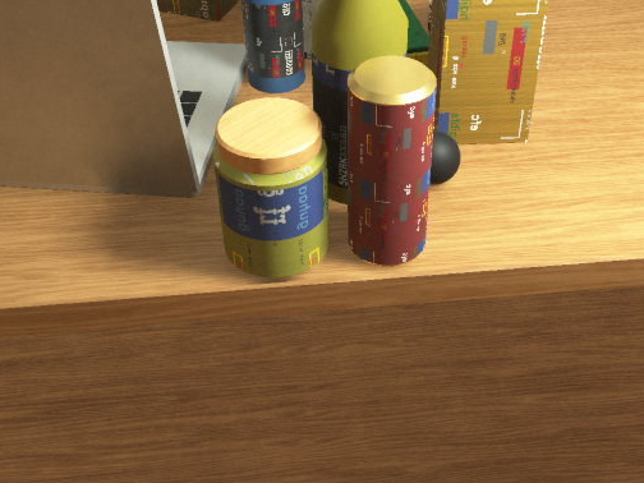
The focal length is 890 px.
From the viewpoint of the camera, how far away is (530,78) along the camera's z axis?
26.12 inches

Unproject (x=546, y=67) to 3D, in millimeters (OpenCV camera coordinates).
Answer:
(199, -155, 789)

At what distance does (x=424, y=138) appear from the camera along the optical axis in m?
0.535

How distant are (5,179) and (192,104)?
0.160 metres

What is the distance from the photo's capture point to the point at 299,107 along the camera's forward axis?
0.561 meters

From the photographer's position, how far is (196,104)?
0.732 m

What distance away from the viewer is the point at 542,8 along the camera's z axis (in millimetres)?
626

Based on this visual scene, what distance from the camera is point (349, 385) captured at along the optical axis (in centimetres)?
152.3

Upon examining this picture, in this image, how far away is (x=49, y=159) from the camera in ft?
2.101

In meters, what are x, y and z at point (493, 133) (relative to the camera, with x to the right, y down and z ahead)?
(0.134, -0.084, 0.695)

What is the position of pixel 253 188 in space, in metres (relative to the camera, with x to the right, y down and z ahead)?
(-0.041, -0.032, 0.536)

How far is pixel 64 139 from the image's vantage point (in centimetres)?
62.2

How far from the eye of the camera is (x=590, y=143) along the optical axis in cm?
69.9
